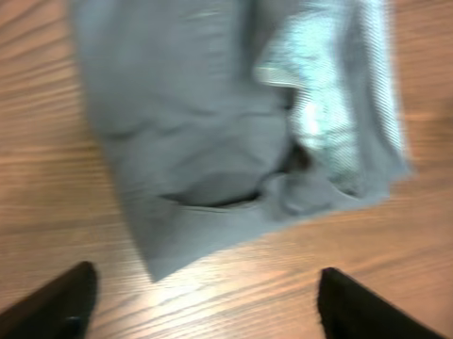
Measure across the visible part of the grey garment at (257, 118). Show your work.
Actual span ~ 28.9 cm
Opposite edges: (101, 142), (394, 99)
Apparent span = sqrt((394 - 101)**2 + (142 - 99)**2) = 296 px
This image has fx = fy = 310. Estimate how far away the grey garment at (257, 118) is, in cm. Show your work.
Distance = focal length * actual span / apparent span = 310 * 28.9 / 296 = 30.3 cm
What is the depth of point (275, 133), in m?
0.301
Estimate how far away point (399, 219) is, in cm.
34.9
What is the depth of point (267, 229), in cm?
32.6
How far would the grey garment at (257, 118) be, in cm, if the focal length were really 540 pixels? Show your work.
Distance = focal length * actual span / apparent span = 540 * 28.9 / 296 = 52.7 cm
